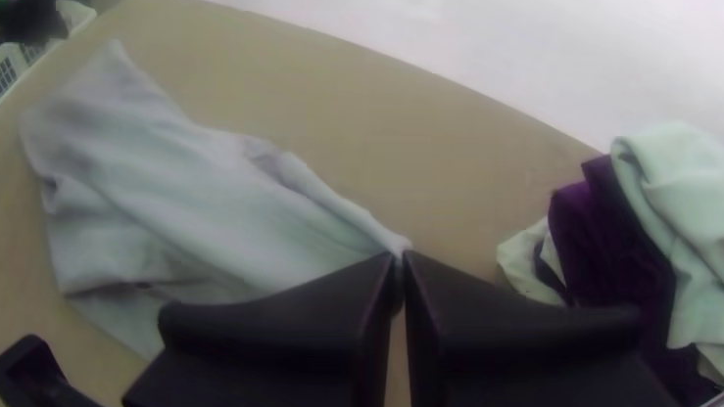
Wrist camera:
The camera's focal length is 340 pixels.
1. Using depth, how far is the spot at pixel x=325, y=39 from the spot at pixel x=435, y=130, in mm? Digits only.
225
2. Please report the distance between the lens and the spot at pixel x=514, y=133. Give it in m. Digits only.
0.388
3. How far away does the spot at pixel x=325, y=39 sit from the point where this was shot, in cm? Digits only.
45.3
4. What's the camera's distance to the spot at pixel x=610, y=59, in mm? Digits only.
367
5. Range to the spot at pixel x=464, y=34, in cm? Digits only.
46.4
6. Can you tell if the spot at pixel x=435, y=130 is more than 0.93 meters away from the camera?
Nope
